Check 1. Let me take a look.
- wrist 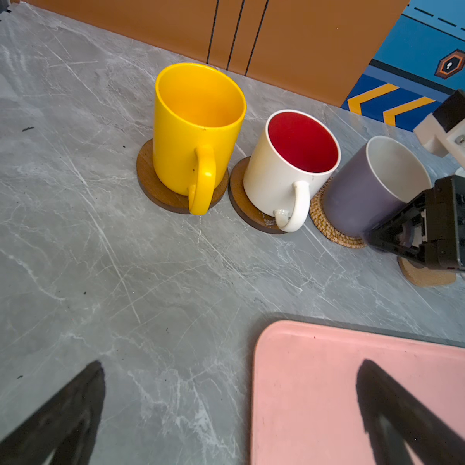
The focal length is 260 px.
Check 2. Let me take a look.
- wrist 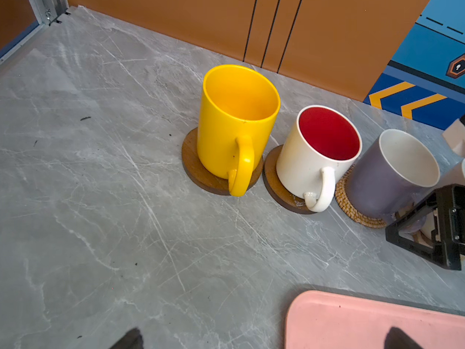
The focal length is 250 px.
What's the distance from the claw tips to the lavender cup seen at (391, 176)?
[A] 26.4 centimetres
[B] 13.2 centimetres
[A] 26.4 centimetres
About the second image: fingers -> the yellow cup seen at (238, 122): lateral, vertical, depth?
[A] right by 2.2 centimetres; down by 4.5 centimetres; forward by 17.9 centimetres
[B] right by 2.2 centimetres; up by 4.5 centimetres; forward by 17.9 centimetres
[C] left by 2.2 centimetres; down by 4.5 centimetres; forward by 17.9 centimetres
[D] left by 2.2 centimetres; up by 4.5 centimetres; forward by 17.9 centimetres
[D] left by 2.2 centimetres; up by 4.5 centimetres; forward by 17.9 centimetres
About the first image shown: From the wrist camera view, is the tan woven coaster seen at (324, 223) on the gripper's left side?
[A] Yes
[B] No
[B] No
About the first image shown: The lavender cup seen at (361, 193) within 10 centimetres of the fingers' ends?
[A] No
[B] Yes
[A] No
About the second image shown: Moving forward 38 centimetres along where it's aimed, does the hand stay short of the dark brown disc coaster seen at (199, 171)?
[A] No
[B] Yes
[A] No
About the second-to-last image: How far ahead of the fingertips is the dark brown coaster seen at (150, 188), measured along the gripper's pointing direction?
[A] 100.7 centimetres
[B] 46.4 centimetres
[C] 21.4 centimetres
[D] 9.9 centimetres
[C] 21.4 centimetres
